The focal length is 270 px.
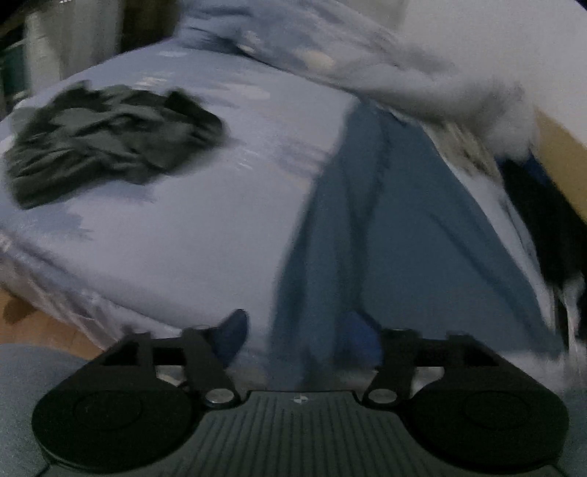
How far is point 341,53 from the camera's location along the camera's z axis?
63.1cm

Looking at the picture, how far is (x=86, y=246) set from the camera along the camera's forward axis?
179 millimetres

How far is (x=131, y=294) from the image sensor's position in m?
0.171

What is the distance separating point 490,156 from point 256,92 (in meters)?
0.681

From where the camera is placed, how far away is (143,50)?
0.581 m

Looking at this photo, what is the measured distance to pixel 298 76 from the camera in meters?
0.646

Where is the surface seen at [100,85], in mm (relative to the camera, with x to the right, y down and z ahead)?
(-421, -344, 372)

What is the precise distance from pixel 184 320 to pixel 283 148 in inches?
10.26

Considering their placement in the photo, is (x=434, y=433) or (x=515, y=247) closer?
(x=434, y=433)

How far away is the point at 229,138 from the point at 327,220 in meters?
0.177

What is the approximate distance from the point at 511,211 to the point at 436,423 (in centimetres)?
71.8

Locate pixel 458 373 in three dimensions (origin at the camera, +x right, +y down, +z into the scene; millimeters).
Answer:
(43, 34, 61)

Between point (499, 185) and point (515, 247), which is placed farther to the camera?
point (499, 185)

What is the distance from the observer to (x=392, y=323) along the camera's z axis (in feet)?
0.744

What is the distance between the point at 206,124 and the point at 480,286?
395 mm

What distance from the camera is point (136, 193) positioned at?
8.99 inches

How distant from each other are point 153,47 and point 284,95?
58.6cm

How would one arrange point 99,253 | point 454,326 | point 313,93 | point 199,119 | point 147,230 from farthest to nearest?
point 313,93 > point 199,119 > point 454,326 > point 147,230 > point 99,253

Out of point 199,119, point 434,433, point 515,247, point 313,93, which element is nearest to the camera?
point 434,433

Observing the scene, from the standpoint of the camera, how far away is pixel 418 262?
28.4 cm

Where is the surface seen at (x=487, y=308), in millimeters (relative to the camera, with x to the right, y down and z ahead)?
(229, 71, 275)

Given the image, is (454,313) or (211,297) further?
(454,313)

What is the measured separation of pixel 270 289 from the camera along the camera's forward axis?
210 millimetres
